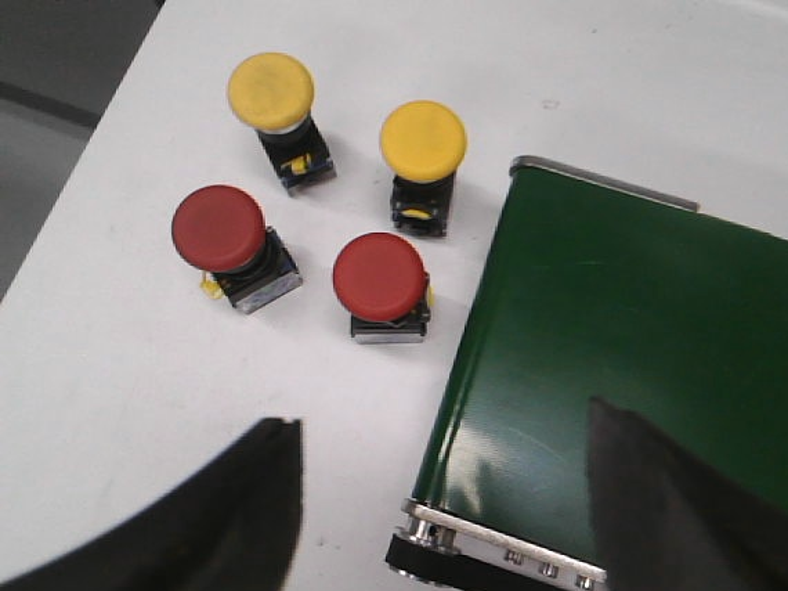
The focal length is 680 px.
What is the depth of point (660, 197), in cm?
29.4
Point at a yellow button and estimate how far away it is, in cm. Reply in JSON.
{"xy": [422, 134], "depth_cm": 30.0}
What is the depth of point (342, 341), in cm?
34.9
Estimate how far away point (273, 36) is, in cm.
39.7
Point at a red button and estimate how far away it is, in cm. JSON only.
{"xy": [219, 220], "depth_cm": 28.7}
